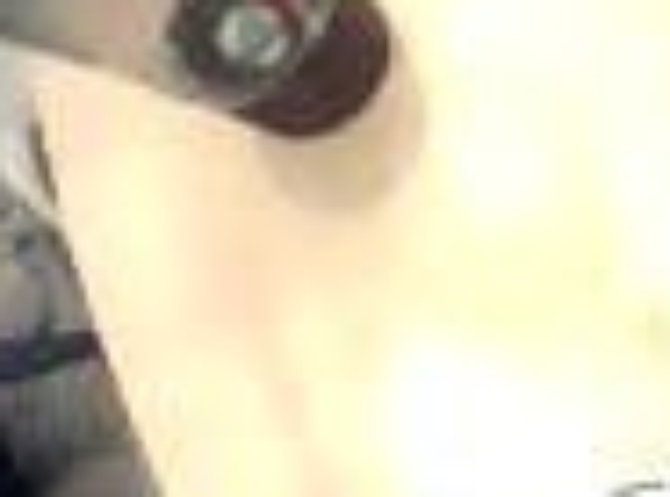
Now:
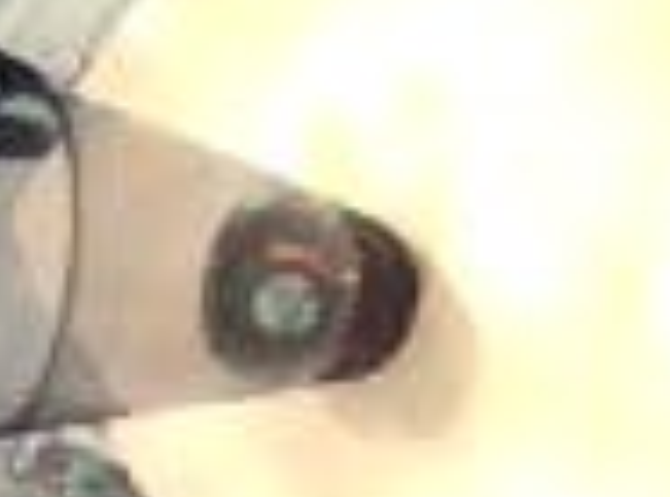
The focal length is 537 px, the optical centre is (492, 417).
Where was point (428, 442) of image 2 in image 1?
[350, 221]
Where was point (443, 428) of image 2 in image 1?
[367, 211]
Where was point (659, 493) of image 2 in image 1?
[553, 331]
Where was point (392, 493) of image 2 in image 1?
[301, 262]
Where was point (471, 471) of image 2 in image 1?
[382, 259]
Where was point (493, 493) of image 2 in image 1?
[396, 286]
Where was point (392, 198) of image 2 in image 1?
out of view
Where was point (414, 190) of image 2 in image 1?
out of view
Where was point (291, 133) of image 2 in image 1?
out of view
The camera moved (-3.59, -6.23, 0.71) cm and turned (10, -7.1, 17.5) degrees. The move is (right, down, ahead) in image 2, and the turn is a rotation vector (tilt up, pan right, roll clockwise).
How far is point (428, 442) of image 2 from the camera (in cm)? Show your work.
Match in image 1: (350, 221)
Lens distortion: too large to triangulate
Estimated depth ≈ 37.4 cm
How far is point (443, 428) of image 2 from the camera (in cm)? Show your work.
Match in image 1: (367, 211)
Lens distortion: too large to triangulate
Estimated depth ≈ 37.0 cm
